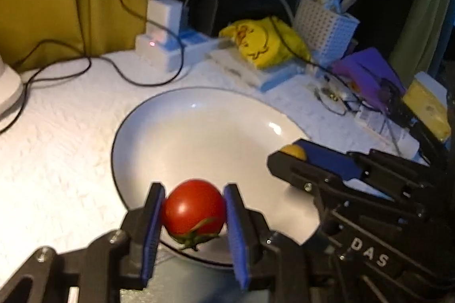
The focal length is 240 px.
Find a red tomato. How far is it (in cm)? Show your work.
Pixel: (194, 207)
Edges: (165, 229), (222, 196)
Size in pixels = √((222 − 165)² + (229 − 196)²) = 66 px
True size ≈ 2.9 cm
Depth = focal length × true size / size in pixels = 240 × 2.9 / 66 = 10.5 cm
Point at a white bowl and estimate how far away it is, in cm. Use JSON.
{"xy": [154, 128], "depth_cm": 21.3}
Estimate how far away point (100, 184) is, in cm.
18.1
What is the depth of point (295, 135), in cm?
22.4
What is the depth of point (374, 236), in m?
0.072
